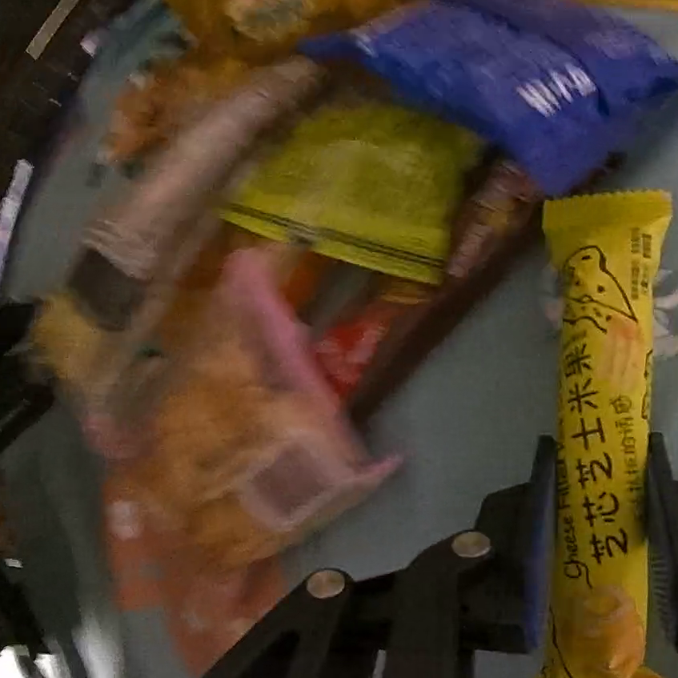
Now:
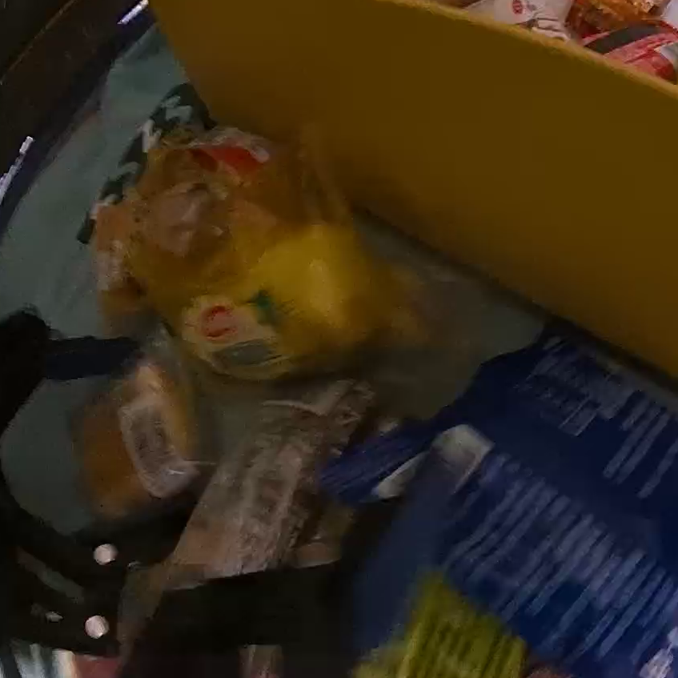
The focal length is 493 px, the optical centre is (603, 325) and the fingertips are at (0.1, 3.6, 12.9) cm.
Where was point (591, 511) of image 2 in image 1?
[500, 17]
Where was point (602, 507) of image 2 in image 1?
[509, 16]
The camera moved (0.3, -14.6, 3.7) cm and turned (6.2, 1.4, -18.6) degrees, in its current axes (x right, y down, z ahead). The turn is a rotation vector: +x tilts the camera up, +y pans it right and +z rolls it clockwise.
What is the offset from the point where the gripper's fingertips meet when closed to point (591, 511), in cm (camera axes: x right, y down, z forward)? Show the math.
Match in image 1: (500, 17)
Lens distortion: too large to triangulate
Estimated depth ≈ 11.7 cm
Right of the camera ≈ -0.3 cm
Down from the camera ≈ 4.6 cm
From the fingertips = (right, down, depth) − fingertips = (-0.3, 4.6, 11.7) − (0.1, 3.6, 12.9) = (-0.4, 1.0, -1.2) cm
Is that point where the fingertips would close? yes
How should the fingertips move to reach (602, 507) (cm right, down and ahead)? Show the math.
Match in image 1: (509, 16)
Lens distortion: too large to triangulate
Estimated depth ≈ 11.9 cm
Right of the camera ≈ 0.0 cm
Down from the camera ≈ 4.6 cm
From the fingertips = (right, down, depth) − fingertips = (0.0, 4.6, 11.9) − (0.1, 3.6, 12.9) = (-0.1, 1.0, -1.0) cm
Is that point where the fingertips would close? yes
